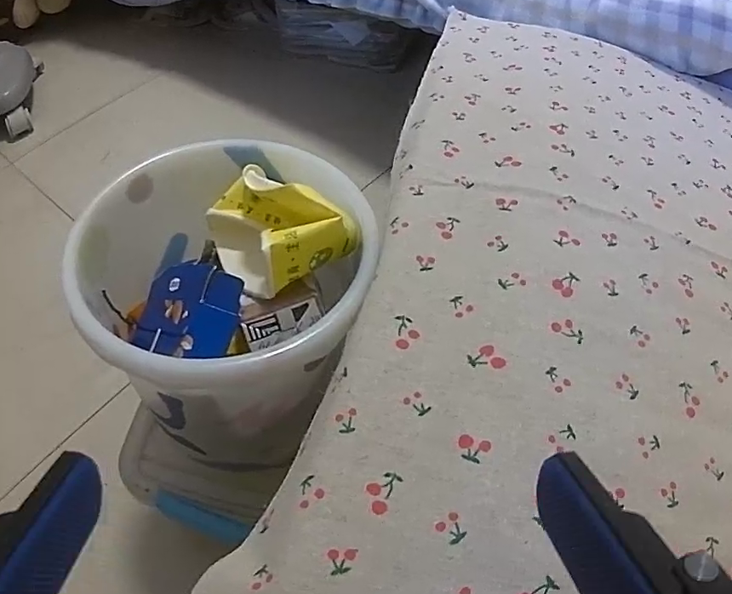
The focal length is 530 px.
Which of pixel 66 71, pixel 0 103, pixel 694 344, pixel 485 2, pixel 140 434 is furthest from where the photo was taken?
pixel 66 71

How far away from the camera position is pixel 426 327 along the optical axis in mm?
252

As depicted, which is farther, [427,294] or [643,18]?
[643,18]

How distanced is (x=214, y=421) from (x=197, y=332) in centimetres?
5.8

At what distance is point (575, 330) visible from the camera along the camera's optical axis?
0.247 metres

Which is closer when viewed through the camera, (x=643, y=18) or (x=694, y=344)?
(x=694, y=344)

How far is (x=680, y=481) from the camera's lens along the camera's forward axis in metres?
0.196

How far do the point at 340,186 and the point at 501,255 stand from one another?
0.112 meters

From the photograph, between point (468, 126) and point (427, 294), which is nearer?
point (427, 294)

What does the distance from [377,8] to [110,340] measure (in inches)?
25.82

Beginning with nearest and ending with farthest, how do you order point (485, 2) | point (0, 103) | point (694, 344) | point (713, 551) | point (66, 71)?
1. point (713, 551)
2. point (694, 344)
3. point (485, 2)
4. point (0, 103)
5. point (66, 71)

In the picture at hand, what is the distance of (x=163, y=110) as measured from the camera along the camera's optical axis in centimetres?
92.5

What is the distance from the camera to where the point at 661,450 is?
0.206 meters

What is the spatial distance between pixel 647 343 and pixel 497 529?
0.426ft

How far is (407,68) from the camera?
3.480 feet

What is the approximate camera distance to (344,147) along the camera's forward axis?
34.03 inches

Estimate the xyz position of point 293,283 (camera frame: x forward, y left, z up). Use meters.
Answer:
(0.290, 0.040, 0.007)

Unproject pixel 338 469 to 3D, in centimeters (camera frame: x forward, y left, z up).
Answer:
(20.6, 1.1, -7.0)

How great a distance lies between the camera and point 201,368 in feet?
0.775

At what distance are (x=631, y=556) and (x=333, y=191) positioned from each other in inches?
11.40

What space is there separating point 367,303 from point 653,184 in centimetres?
23.5

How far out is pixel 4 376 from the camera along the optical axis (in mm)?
548

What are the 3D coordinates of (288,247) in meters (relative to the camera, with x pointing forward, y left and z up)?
(0.272, 0.041, 0.026)
